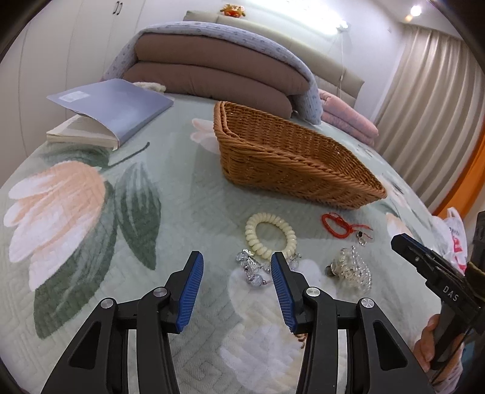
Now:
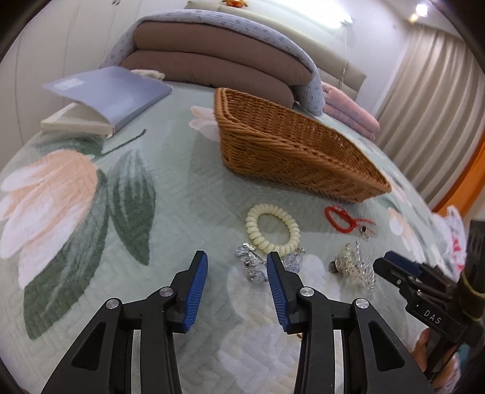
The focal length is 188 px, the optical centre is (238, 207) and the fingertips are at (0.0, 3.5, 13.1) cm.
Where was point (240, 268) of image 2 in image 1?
[239, 272]
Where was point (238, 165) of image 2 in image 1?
[237, 177]
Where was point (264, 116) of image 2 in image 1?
[263, 128]
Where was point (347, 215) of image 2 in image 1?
[343, 221]
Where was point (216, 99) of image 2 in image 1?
[216, 113]
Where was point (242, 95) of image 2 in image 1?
[241, 108]
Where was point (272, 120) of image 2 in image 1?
[270, 131]
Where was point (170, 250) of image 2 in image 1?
[174, 256]
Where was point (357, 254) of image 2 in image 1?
[352, 258]
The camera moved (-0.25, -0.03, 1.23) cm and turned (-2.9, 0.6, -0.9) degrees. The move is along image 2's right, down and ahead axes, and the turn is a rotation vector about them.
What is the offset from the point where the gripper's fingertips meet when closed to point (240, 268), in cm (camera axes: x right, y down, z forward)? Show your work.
Same point in image 1: (239, 272)
Lens distortion: small
Without the rotation = (239, 272) rotated by (2.9, -0.6, 0.9) degrees = (236, 262)
Shift in y = 262 − 268 = -6 px, too small to triangulate
Depth by eye ≈ 13.5 cm
Right of the camera = (x − centre x) × depth / focal length = (240 − 238) × 13.5 / 188 = 0.1 cm
Down from the camera = (y − centre y) × depth / focal length = (268 − 207) × 13.5 / 188 = 4.4 cm
Offset = (right, down, depth) − fingertips = (0.1, 4.4, 13.5) − (0.0, 3.5, 13.1) = (0.1, 0.9, 0.4) cm
Would the fingertips close on that exact spot? maybe
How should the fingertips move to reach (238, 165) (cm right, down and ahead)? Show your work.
Same point in image 1: (237, 177)
Lens distortion: small
Without the rotation = (237, 177) rotated by (2.9, -0.6, 0.9) degrees = (236, 167)
Shift in x = 236 − 238 = -2 px, too small to triangulate
Depth by eye ≈ 19.6 cm
Right of the camera = (x − centre x) × depth / focal length = (238 − 238) × 19.6 / 188 = 0.0 cm
Down from the camera = (y − centre y) × depth / focal length = (165 − 207) × 19.6 / 188 = -4.4 cm
Offset = (right, down, depth) − fingertips = (0.0, -4.4, 19.6) − (0.0, 3.5, 13.1) = (0.0, -7.9, 6.5) cm
Would the fingertips close on that exact spot? no
